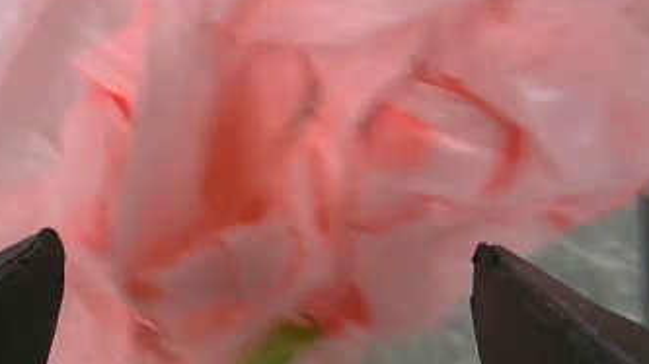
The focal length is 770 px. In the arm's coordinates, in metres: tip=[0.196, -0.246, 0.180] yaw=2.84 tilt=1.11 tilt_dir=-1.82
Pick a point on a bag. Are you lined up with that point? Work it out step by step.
Bag: at (319, 66)
Spot straight below the gripper: (288, 277)
Error right in the picture: about 0.008 m
Error up in the picture: about 0.049 m
Picture right, in the arm's axes = (cos(yaw), sin(yaw)) = (cos(2.84), sin(2.84)) = (-0.955, 0.297)
Picture up, in the arm's axes = (-sin(yaw), cos(yaw)) = (-0.297, -0.955)
Move = error right * picture right + error up * picture up = 0.008 * (-0.955, 0.297) + 0.049 * (-0.297, -0.955) = (-0.022, -0.044) m
Target = tip + move = (0.196, -0.246) + (-0.022, -0.044) = (0.174, -0.290) m
Distance to move = sqrt((-0.022)^2 + (-0.044)^2) = 0.049 m
Lined up (within 0.02 m)? 0.049 >= 0.02, so no
